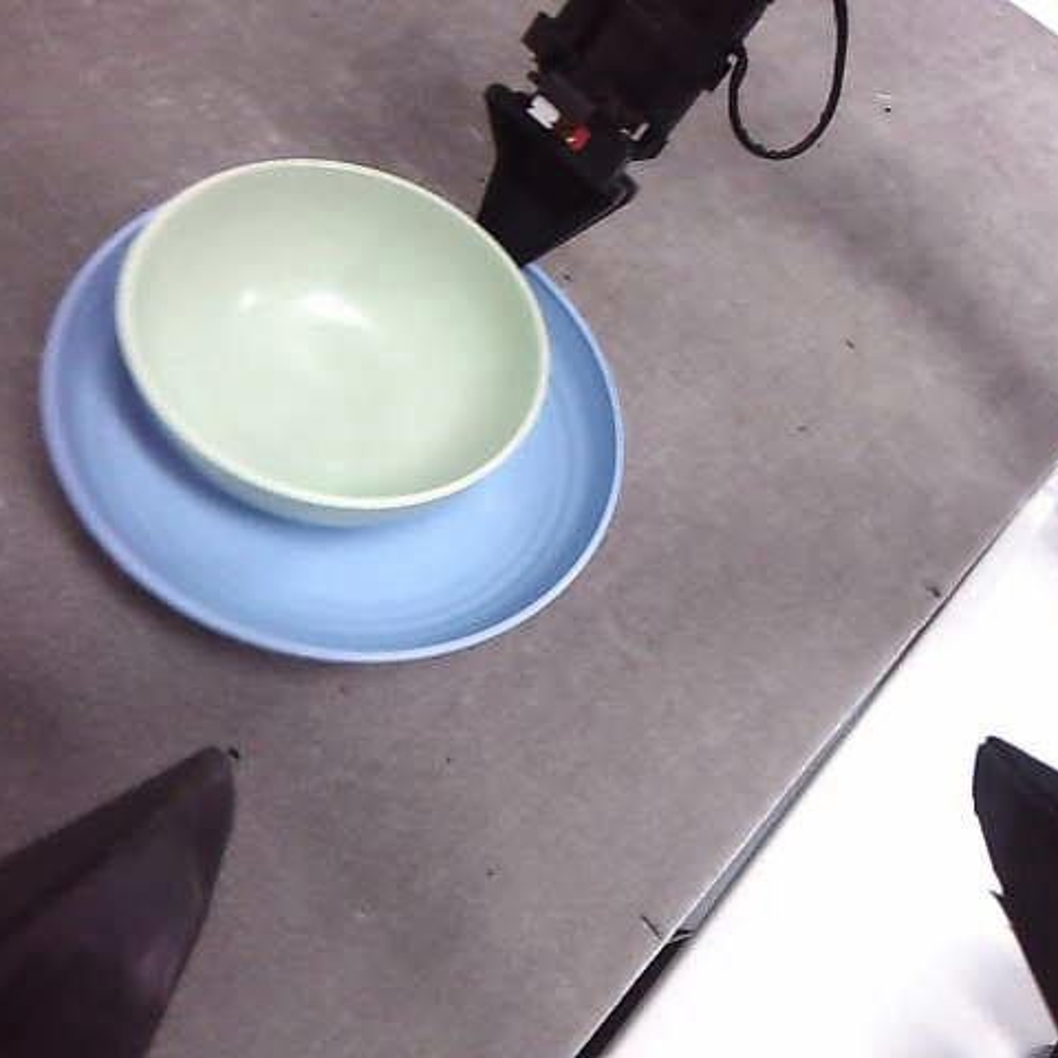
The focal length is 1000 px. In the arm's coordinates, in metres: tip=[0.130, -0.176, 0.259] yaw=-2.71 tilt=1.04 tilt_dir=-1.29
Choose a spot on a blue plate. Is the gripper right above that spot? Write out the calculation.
Blue plate: pixel (395, 574)
Where the gripper would land: below the image
Error right in the image ~ -0.032 m
Error up in the image ~ 0.176 m
Image right, in the arm's axes = (cos(yaw), sin(yaw)) = (cos(-2.71), sin(-2.71)) = (-0.908, -0.418)
Image up, in the arm's axes = (-sin(yaw), cos(yaw)) = (0.418, -0.908)
Move = error right * image right + error up * image up = -0.032 * (-0.908, -0.418) + 0.176 * (0.418, -0.908) = (0.103, -0.146) m
Target = tip + move = (0.130, -0.176) + (0.103, -0.146) = (0.233, -0.322) m
Length of the move = sqrt(0.103**2 + (-0.146)**2) = 0.179 m
Lined up (within 0.02 m)? 0.179 >= 0.02, so no
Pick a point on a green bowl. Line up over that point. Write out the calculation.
Green bowl: pixel (329, 331)
Where the gripper would land: below the image
Error right in the image ~ -0.074 m
Error up in the image ~ 0.276 m
Image right, in the arm's axes = (cos(yaw), sin(yaw)) = (cos(-2.71), sin(-2.71)) = (-0.908, -0.418)
Image up, in the arm's axes = (-sin(yaw), cos(yaw)) = (0.418, -0.908)
Move = error right * image right + error up * image up = -0.074 * (-0.908, -0.418) + 0.276 * (0.418, -0.908) = (0.183, -0.220) m
Target = tip + move = (0.130, -0.176) + (0.183, -0.220) = (0.313, -0.396) m
Length of the move = sqrt(0.183**2 + (-0.220)**2) = 0.286 m
Lined up before the move (within 0.02 m)? 0.286 >= 0.02, so no
